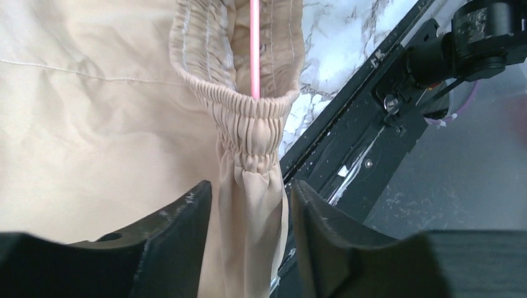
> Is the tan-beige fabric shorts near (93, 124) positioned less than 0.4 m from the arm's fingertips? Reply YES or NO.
YES
